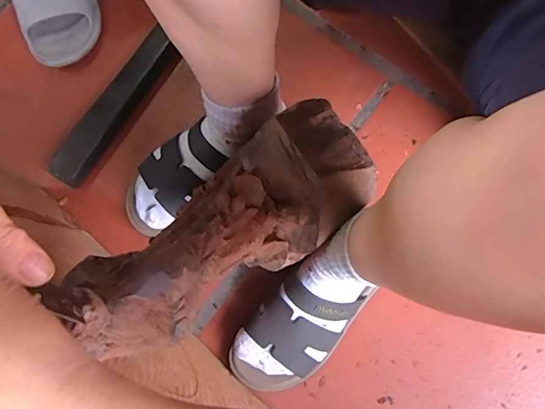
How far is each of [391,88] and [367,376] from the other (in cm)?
37.5

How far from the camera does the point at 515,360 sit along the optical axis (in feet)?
1.667

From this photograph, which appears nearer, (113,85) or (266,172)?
(266,172)

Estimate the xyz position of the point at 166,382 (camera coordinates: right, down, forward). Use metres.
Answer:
(-0.088, 0.147, 0.352)

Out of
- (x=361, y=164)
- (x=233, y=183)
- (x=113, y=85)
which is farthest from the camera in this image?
(x=113, y=85)

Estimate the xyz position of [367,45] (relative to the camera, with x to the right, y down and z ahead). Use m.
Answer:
(0.131, -0.220, 0.592)

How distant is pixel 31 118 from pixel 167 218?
9.61 inches

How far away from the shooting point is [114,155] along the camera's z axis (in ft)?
1.865

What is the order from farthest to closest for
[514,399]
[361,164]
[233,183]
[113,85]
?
[113,85] > [514,399] > [361,164] > [233,183]

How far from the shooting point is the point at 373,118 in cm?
57.9

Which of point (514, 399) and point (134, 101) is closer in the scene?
point (514, 399)

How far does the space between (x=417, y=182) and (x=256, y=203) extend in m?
0.175

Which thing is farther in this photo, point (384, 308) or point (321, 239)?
point (384, 308)

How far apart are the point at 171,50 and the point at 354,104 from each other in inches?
10.17

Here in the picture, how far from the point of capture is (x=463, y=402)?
1.612 feet

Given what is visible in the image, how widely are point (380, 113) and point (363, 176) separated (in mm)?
191

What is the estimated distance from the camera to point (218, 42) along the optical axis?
322 mm

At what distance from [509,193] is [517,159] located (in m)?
0.011

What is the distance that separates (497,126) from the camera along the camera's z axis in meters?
0.157

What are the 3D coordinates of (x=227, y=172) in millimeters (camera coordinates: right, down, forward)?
(-42, -29, 397)

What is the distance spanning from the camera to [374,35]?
0.539m

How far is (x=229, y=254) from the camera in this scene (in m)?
0.337

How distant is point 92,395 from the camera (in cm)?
11.4
